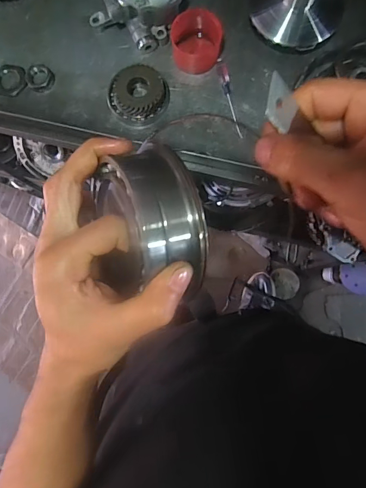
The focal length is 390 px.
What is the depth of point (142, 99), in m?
0.514
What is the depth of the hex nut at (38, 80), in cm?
54.2
